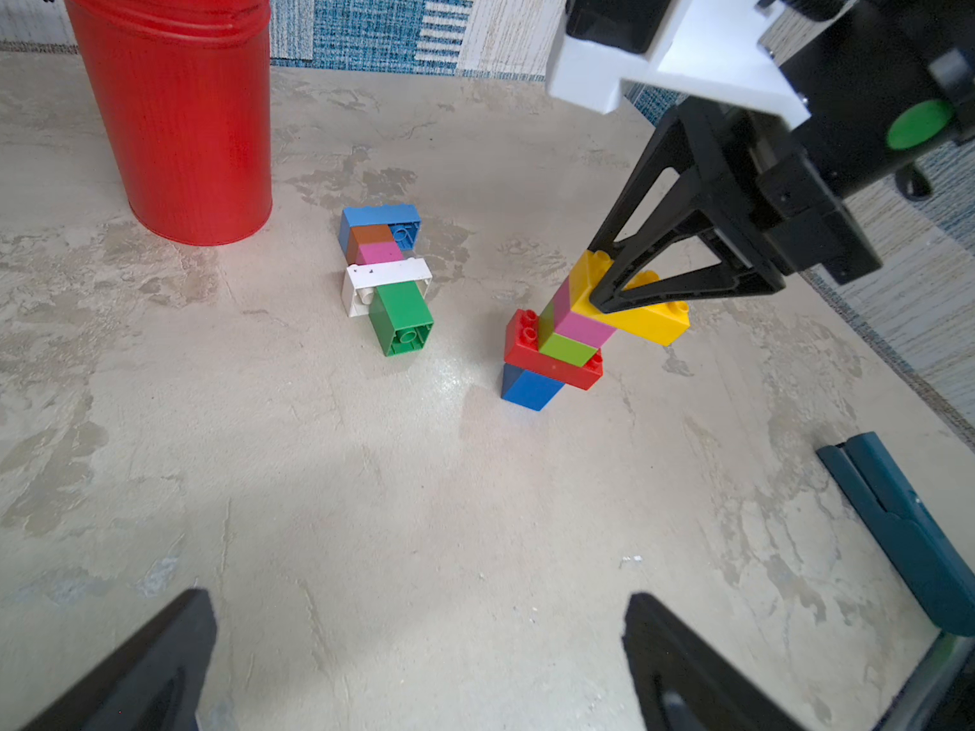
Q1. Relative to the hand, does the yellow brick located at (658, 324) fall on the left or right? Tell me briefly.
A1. right

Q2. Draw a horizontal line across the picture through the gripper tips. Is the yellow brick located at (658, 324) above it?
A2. Yes.

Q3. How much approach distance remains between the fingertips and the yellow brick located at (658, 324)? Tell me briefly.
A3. The yellow brick located at (658, 324): 16.9 cm.

